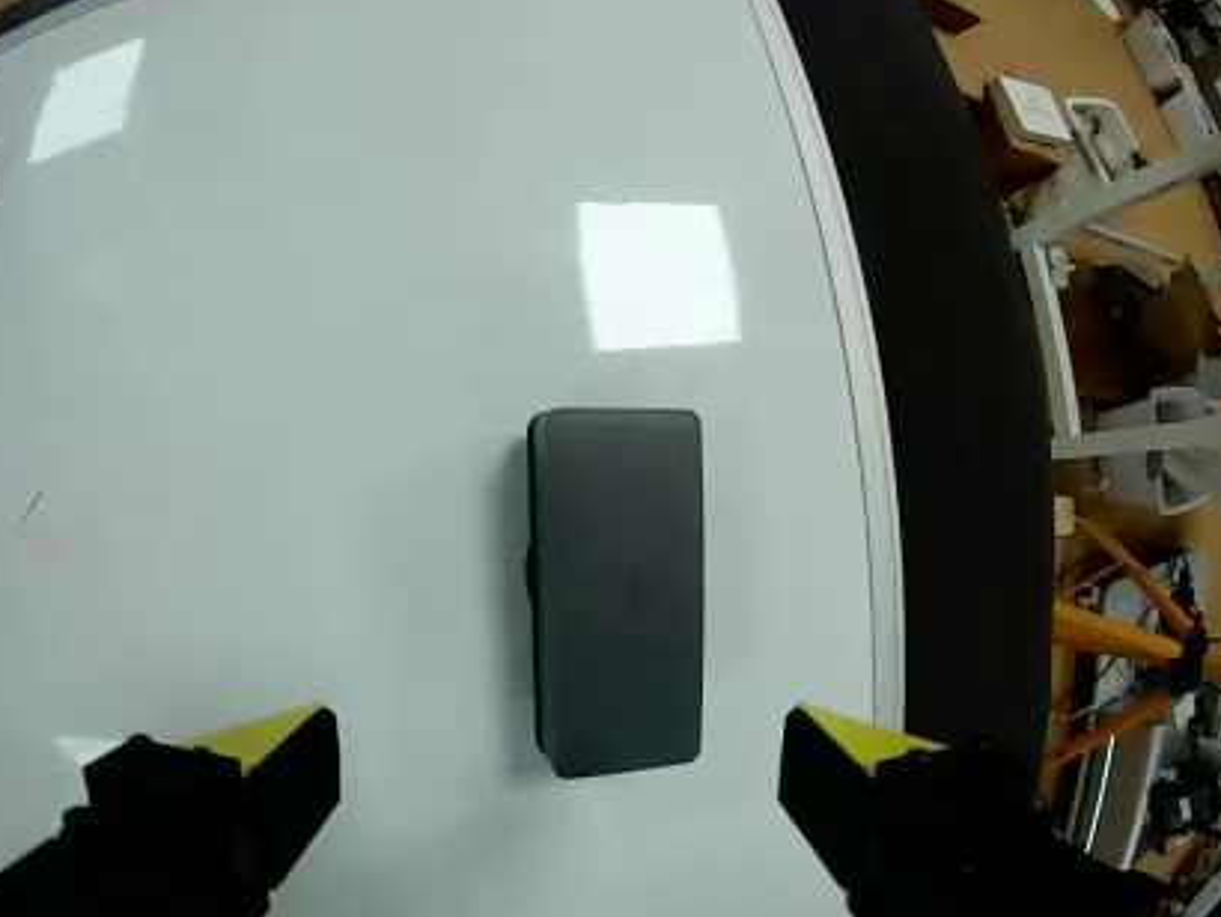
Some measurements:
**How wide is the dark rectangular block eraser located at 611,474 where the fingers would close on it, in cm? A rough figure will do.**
5 cm

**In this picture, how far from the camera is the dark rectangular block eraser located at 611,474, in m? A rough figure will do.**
0.18 m

